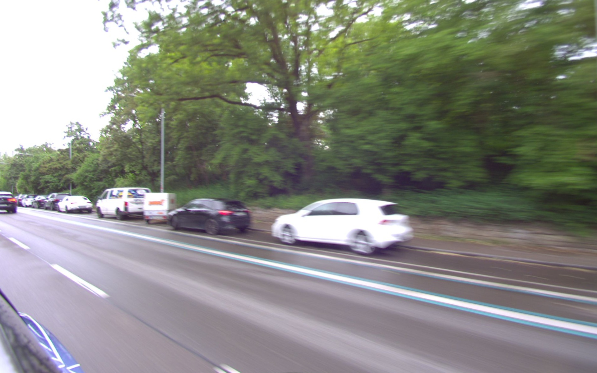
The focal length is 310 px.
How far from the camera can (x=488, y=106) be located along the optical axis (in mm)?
11196

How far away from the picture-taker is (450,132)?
11.3 metres

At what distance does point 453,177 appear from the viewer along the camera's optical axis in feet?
36.8

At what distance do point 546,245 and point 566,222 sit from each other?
0.79m

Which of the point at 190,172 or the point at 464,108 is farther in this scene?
the point at 190,172

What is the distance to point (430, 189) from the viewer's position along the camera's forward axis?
13709 millimetres

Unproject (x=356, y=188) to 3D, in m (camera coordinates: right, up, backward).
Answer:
(3.15, -0.17, -15.74)

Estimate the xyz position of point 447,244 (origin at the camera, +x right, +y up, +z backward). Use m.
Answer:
(4.79, -1.78, -9.65)

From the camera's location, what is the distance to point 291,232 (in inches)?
385

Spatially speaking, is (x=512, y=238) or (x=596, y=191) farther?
(x=512, y=238)

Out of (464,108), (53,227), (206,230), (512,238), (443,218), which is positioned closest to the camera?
(512,238)

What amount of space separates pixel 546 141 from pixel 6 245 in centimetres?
1576

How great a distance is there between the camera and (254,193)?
674 inches

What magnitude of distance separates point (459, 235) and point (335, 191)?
6.30 m

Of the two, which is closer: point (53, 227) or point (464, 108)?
point (464, 108)

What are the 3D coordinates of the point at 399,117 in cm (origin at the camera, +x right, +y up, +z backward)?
(381, 239, -1116)

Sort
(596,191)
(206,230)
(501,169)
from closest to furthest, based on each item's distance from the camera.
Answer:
(596,191), (206,230), (501,169)

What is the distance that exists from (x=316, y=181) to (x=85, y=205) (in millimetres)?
20470

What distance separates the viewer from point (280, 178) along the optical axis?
1673 cm

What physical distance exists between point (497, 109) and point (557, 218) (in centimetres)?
426

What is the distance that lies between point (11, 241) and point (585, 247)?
663 inches

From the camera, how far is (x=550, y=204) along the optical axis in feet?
29.1

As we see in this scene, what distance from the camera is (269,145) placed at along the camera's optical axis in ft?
62.1
